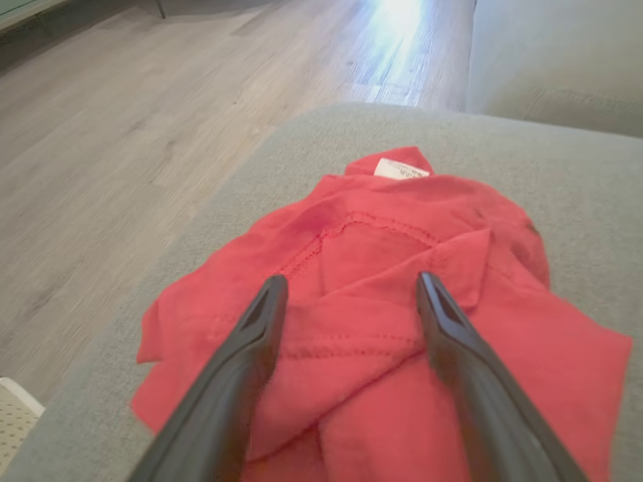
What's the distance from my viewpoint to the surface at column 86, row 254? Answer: 0.709 metres
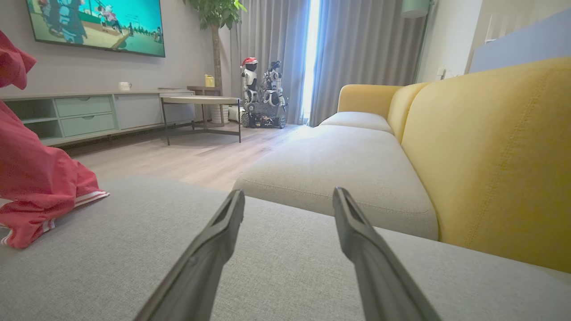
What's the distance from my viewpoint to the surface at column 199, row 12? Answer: 2.980 metres
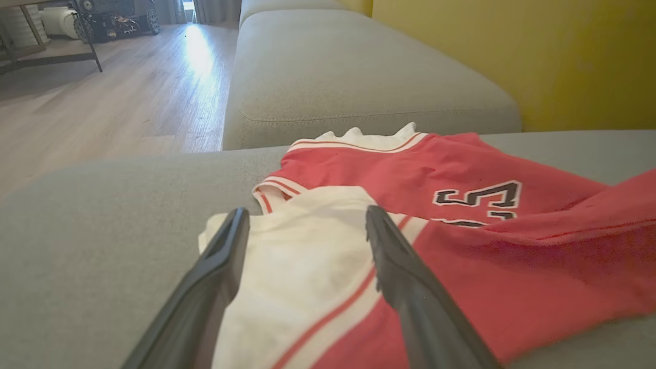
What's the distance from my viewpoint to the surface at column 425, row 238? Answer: 0.181 metres
